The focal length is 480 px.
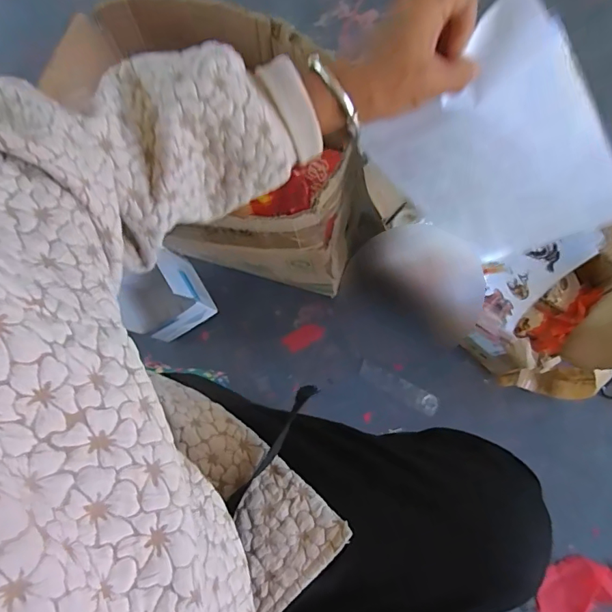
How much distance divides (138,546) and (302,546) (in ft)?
0.450

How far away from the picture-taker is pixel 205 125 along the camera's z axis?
31.1cm

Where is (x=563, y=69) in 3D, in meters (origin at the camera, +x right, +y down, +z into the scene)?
(0.187, -0.168, 0.351)

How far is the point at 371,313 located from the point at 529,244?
0.283 m

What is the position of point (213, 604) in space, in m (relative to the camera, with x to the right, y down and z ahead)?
(-0.048, 0.157, 0.240)

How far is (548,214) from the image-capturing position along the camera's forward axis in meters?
0.484

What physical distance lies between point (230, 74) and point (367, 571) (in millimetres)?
321

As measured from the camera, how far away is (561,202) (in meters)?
0.464

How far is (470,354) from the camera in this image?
0.728 meters

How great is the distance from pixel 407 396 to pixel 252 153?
20.30 inches

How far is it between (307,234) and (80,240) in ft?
1.143

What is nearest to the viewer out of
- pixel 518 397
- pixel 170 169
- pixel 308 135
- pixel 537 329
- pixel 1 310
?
pixel 1 310

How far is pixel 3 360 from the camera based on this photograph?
0.591 feet

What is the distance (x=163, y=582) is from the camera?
19.7 centimetres

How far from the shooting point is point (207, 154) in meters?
0.334

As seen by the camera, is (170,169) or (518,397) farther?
(518,397)

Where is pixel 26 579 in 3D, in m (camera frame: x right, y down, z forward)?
(-0.092, 0.091, 0.157)

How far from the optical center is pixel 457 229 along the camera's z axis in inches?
19.70

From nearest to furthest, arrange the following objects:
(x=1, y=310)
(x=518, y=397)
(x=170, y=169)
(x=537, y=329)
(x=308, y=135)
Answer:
(x=1, y=310) < (x=170, y=169) < (x=308, y=135) < (x=537, y=329) < (x=518, y=397)

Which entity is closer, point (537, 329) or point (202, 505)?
point (202, 505)

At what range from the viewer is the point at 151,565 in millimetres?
196

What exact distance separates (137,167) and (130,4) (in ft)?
1.383

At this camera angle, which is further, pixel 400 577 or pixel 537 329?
pixel 537 329
